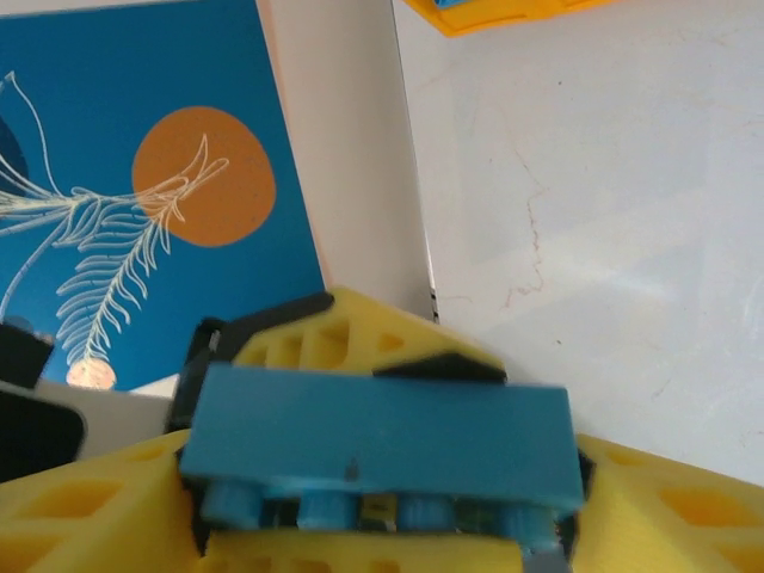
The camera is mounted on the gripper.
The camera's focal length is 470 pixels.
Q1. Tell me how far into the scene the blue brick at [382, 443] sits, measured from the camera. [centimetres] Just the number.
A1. 7.3

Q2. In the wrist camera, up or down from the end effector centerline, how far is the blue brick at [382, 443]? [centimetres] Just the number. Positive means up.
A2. 1.7

